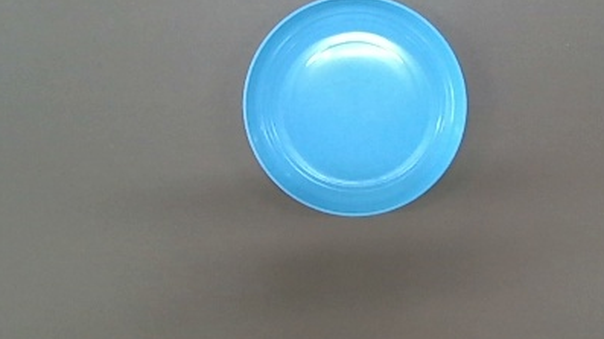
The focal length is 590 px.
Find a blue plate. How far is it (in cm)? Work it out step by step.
Position in the image: (356, 90)
Edge pixels: (244, 105), (466, 105)
Size in the image = 466 - 244 = 222 px
Real size ≈ 19.6 cm
Distance = focal length · real size / size in the image = 590 · 19.6 / 222 = 52.1 cm
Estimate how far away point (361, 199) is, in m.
0.542
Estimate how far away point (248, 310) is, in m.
0.568
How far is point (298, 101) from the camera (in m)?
0.536
